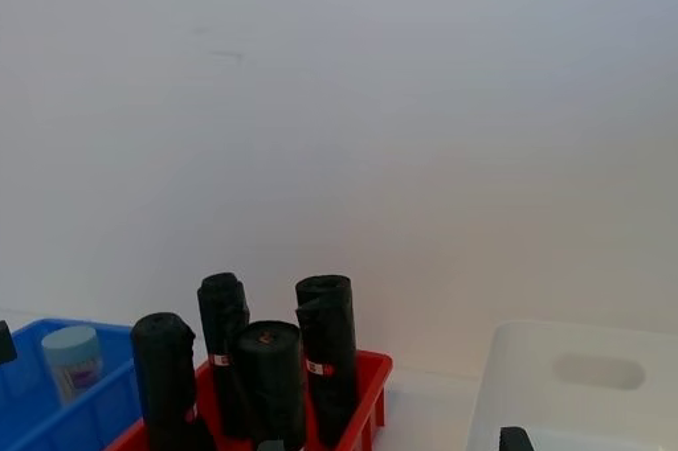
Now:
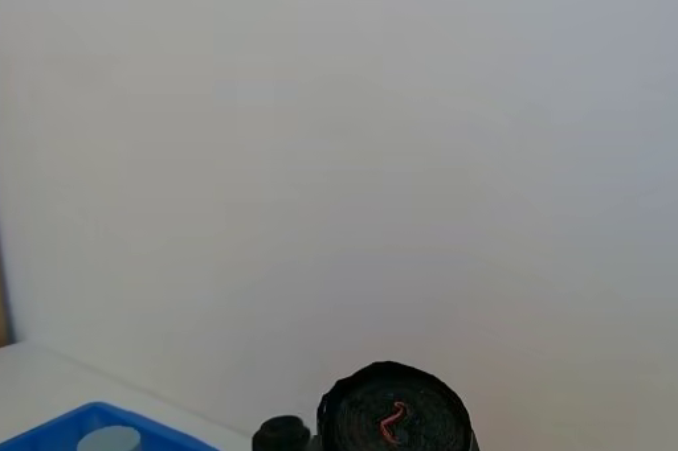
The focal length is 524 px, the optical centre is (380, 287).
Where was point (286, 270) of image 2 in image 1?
[197, 180]
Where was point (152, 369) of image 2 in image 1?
[85, 297]
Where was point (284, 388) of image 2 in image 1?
hidden
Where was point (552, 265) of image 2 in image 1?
[407, 137]
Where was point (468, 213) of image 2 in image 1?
[339, 106]
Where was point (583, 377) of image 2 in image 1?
[441, 221]
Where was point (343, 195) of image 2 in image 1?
[236, 106]
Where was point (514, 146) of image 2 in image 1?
[366, 46]
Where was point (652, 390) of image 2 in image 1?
[489, 220]
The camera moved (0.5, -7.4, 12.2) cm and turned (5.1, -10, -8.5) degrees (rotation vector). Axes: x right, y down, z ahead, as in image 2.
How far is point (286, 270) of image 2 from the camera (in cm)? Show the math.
Match in image 1: (197, 180)
Lens distortion: small
With the camera's turn undone = (197, 180) rotated by (-5.1, 10, 8.5) degrees = (310, 213)
Parallax in y = 213 − 270 = -57 px
Pixels from centre = 213 − 287 = -74 px
Depth = (focal length × move down − pixels from centre × move ahead) / parallax = (524 × (-7.4) − (-74) × 12.2) / (-57) = (-3877.6 − (-902.8)) / (-57) = -2974.8 / (-57) = 52.2 cm
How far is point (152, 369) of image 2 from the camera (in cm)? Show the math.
Match in image 1: (85, 297)
Lens distortion: small
With the camera's turn undone = (85, 297) rotated by (-5.1, 10, 8.5) degrees = (193, 307)
Parallax in y = 307 − 369 = -62 px
Pixels from centre = 307 − 287 = 20 px
Depth = (focal length × move down − pixels from centre × move ahead) / parallax = (524 × (-7.4) − 20 × 12.2) / (-62) = (-3877.6 − 244) / (-62) = -4121.6 / (-62) = 66.5 cm
